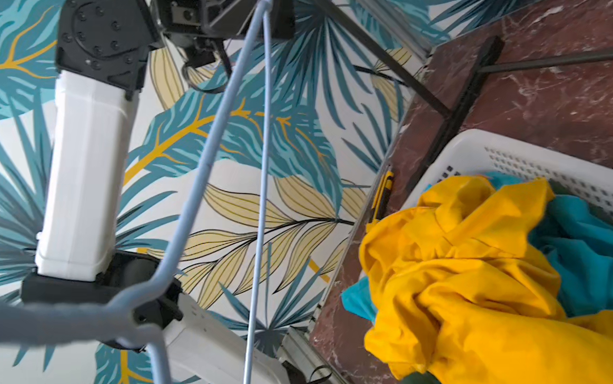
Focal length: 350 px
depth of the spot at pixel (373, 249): 45.6 centimeters.
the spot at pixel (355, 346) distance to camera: 61.7 centimeters.
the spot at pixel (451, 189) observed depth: 44.0 centimeters.
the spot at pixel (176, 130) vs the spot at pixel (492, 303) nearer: The spot at pixel (492, 303).
